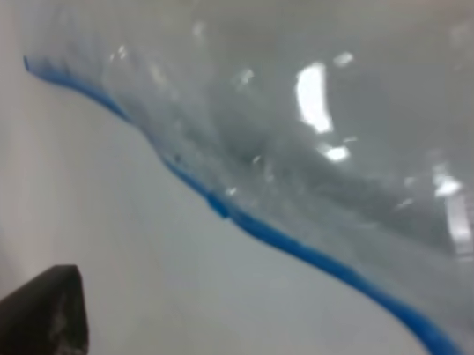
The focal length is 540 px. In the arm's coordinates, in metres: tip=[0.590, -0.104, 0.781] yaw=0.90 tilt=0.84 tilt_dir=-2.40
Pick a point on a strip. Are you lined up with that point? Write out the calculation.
Strip: pixel (257, 228)
Going straight down, the gripper lands at: (438, 223)
Error right in the image ≈ -0.082 m
Error up in the image ≈ -0.028 m
Image right, in the arm's axes = (cos(yaw), sin(yaw)) = (cos(0.90), sin(0.90)) = (0.622, 0.783)
Image up, in the arm's axes = (-sin(yaw), cos(yaw)) = (-0.783, 0.622)
Move = error right · image right + error up · image up = -0.082 · (0.622, 0.783) + (-0.028) · (-0.783, 0.622) = (-0.029, -0.082) m
Goal = tip + move = (0.590, -0.104) + (-0.029, -0.082) = (0.561, -0.186) m
Length of the move = √((-0.029)² + (-0.082)²) = 0.087 m
Lined up (within 0.02 m)? 0.087 ≥ 0.02, so no
